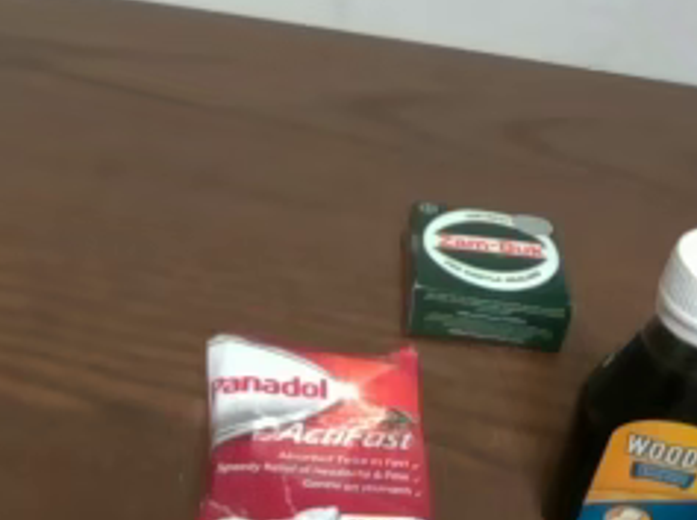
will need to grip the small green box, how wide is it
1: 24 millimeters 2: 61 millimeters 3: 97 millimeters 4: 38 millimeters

2

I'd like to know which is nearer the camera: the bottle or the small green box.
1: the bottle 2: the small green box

1

